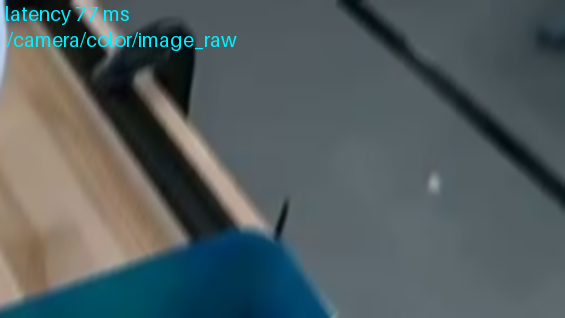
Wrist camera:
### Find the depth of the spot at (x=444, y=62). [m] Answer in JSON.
{"result_m": 2.22}

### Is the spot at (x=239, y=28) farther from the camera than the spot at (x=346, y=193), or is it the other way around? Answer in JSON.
{"result": "spot at (x=239, y=28)"}

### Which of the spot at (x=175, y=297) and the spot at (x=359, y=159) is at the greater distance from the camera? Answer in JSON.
{"result": "spot at (x=359, y=159)"}

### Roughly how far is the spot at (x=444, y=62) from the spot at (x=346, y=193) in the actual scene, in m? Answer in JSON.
{"result_m": 0.68}

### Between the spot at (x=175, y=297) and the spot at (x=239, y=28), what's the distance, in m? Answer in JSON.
{"result_m": 1.87}

